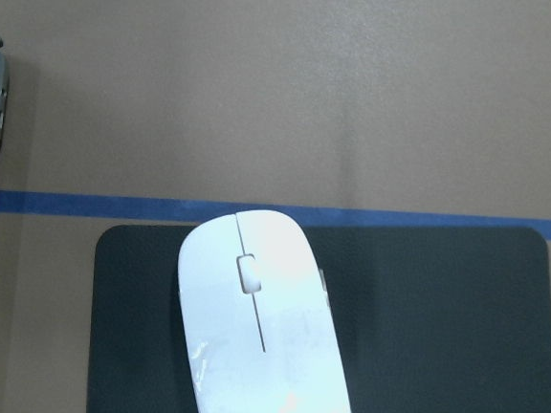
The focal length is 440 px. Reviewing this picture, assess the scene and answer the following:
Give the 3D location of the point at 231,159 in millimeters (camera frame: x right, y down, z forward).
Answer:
(-20, -21, 200)

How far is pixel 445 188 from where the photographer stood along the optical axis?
8.19 inches

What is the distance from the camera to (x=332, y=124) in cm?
20.7

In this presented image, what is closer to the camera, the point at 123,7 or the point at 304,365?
the point at 304,365

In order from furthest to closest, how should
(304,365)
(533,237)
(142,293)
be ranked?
(533,237) → (142,293) → (304,365)

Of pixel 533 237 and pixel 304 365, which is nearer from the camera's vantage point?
pixel 304 365

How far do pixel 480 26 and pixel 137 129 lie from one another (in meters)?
0.174

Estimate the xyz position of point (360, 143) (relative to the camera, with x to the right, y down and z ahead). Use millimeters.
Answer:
(39, -29, 207)

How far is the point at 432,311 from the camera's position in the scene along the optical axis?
0.199m

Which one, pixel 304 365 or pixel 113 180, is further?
pixel 113 180

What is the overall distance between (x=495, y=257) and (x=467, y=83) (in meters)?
0.084

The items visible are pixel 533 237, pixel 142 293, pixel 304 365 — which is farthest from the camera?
pixel 533 237

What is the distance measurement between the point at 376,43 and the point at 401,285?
0.377 feet

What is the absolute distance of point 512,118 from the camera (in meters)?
0.216

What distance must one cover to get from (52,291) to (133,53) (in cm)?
11.2

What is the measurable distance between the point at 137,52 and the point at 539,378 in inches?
9.18

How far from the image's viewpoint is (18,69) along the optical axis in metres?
0.197

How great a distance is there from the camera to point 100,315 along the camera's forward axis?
18.5 cm

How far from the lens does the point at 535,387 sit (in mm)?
199

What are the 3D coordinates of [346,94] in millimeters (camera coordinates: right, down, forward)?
(34, -53, 209)

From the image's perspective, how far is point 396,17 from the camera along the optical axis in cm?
21.7

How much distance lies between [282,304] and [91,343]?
83mm

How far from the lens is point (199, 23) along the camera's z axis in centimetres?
20.7
